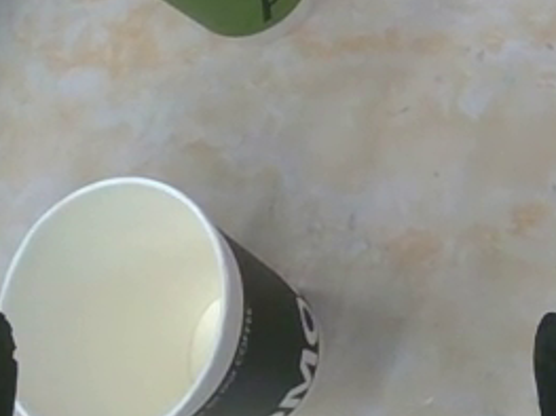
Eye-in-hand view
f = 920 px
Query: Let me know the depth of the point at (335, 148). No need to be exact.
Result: 16 in, roughly.
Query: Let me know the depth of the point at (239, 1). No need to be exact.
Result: 15 in, roughly.
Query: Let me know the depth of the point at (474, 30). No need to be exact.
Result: 15 in, roughly.
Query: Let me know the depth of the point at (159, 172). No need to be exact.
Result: 17 in, roughly.
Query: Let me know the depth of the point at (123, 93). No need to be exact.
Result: 18 in, roughly.
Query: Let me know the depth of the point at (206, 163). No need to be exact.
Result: 17 in, roughly.
